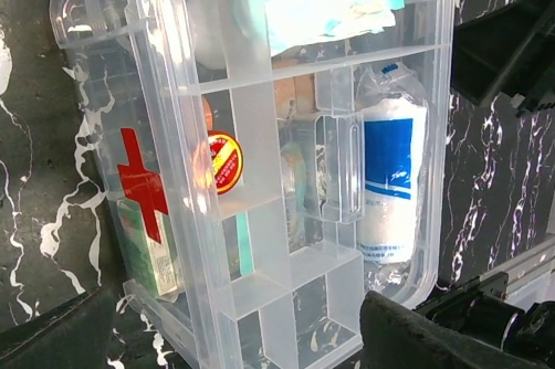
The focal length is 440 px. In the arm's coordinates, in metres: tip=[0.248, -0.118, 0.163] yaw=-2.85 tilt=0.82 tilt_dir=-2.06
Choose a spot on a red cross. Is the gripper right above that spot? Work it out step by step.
Red cross: at (143, 188)
Going straight down, the gripper lands at: (204, 278)
Error right in the image ≈ 0.005 m, ignoring height (the point only appears left of the landing spot because of the viewpoint)
Error up in the image ≈ 0.024 m
Image right, in the arm's axes = (cos(yaw), sin(yaw)) = (cos(-2.85), sin(-2.85)) = (-0.958, -0.287)
Image up, in the arm's axes = (-sin(yaw), cos(yaw)) = (0.287, -0.958)
Move = error right × image right + error up × image up = 0.005 × (-0.958, -0.287) + 0.024 × (0.287, -0.958) = (0.002, -0.024) m
Target = tip + move = (0.248, -0.118) + (0.002, -0.024) = (0.250, -0.142) m
Length of the move = √(0.002² + (-0.024)²) = 0.024 m
Lined up (within 0.02 m)? 0.024 ≥ 0.02, so no
